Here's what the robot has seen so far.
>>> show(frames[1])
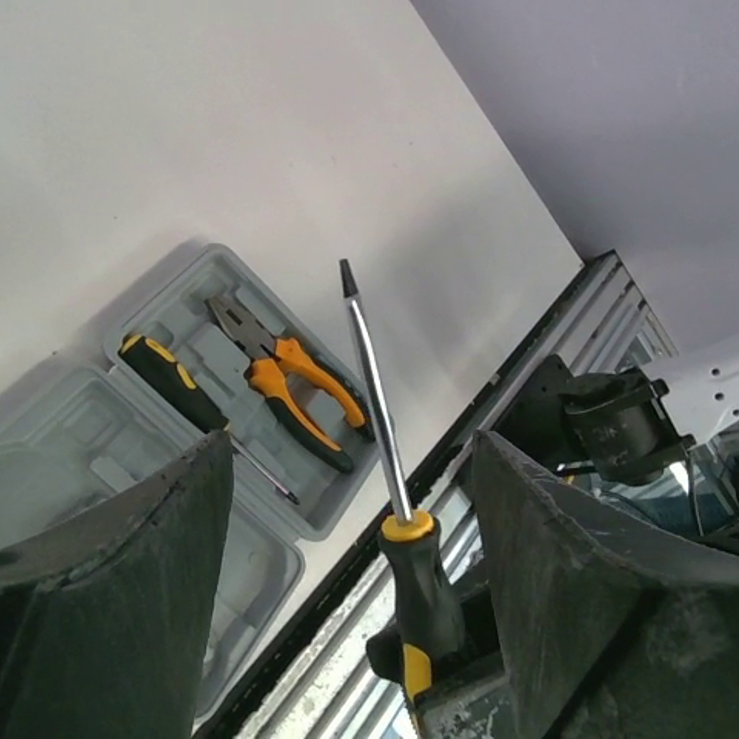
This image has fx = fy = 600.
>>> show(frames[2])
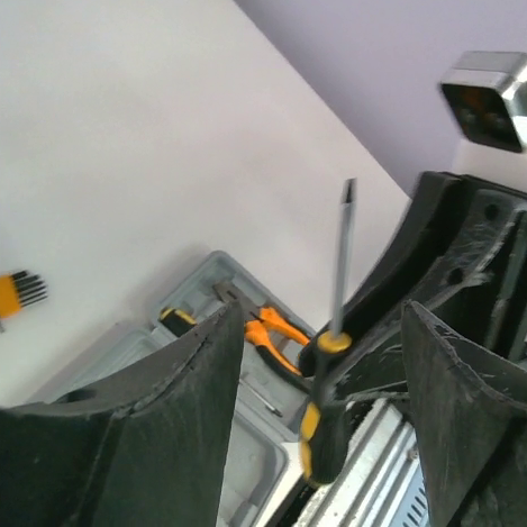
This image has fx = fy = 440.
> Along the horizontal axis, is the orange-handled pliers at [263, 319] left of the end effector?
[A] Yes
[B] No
A
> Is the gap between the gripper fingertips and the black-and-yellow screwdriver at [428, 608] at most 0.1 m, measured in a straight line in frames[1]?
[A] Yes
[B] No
A
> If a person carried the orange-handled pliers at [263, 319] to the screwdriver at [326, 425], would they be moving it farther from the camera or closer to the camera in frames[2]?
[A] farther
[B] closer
B
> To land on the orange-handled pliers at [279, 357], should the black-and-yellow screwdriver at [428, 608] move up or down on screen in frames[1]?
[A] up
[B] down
A
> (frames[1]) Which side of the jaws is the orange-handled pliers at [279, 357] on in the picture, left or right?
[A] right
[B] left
B
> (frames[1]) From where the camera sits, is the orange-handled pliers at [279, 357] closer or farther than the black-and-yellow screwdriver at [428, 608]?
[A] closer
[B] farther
B
